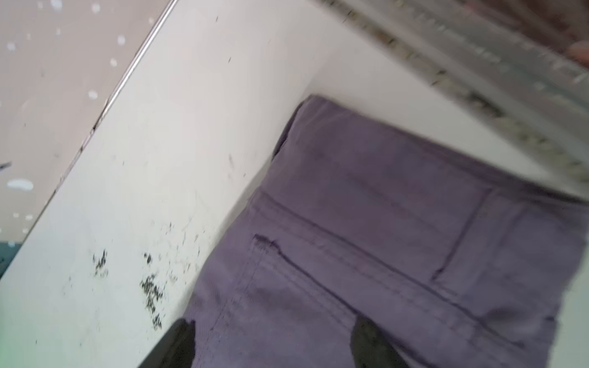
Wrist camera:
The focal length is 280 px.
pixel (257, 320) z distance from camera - 186 millimeters
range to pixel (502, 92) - 187 millimeters
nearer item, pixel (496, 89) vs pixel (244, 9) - pixel (496, 89)
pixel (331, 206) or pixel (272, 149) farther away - pixel (272, 149)
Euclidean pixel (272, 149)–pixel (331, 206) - 76 millimeters
